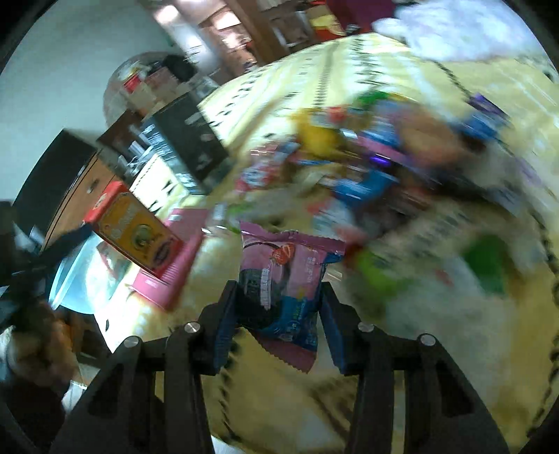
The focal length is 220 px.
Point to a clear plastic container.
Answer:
(77, 279)

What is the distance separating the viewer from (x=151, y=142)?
1.087ft

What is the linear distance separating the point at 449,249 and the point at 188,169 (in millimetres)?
393

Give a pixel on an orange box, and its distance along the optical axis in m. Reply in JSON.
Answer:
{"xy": [136, 234], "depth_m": 0.247}

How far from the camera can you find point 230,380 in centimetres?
17.3

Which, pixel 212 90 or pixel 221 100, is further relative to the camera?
pixel 212 90

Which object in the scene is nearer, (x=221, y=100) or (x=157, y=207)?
(x=157, y=207)

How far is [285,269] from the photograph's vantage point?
10.5 centimetres

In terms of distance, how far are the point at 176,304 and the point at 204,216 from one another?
149mm

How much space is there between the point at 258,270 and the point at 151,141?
37.4cm

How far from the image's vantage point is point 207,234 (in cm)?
32.6

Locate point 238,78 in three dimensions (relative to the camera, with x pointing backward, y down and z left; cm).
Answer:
(-105.1, -94.3, 24.4)

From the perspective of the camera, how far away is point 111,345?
0.275 meters

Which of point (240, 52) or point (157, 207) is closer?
point (157, 207)

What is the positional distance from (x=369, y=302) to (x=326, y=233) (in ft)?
0.256

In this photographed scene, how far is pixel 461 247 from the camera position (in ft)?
0.403

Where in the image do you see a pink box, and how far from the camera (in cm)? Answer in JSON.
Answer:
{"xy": [175, 265], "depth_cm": 30.1}

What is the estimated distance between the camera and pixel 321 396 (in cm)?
12.7

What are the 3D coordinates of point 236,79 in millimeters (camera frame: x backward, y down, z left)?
(-1071, -957, 262)

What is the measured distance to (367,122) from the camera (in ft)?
0.684
